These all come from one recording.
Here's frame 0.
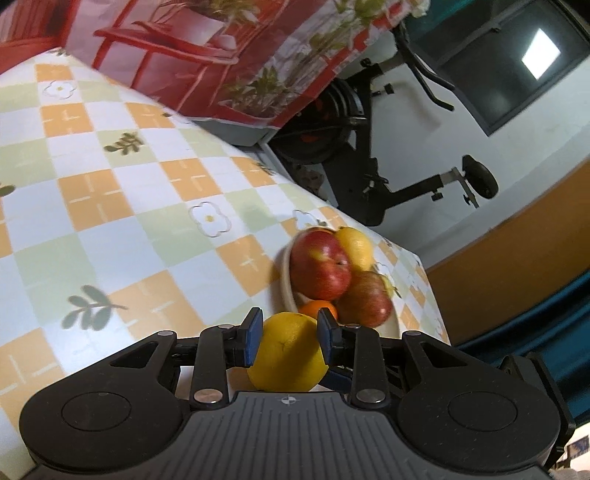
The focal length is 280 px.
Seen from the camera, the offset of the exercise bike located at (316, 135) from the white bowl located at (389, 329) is 0 in left, 26 in up and 36 in forward.
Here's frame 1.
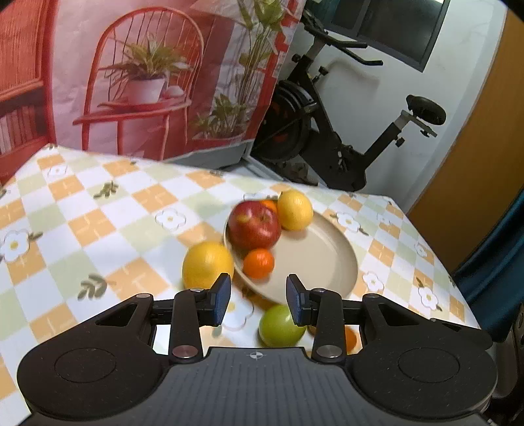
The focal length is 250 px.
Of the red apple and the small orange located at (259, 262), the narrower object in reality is the small orange.
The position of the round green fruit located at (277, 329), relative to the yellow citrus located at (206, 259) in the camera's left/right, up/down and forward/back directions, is 3 in right, 3 in down and 1 in back.
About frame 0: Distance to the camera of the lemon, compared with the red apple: closer.
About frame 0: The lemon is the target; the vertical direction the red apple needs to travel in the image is down.
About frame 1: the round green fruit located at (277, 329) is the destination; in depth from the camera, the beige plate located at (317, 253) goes closer
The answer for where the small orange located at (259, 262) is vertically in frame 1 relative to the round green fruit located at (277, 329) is up.
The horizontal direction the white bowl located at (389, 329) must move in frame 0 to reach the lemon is left.
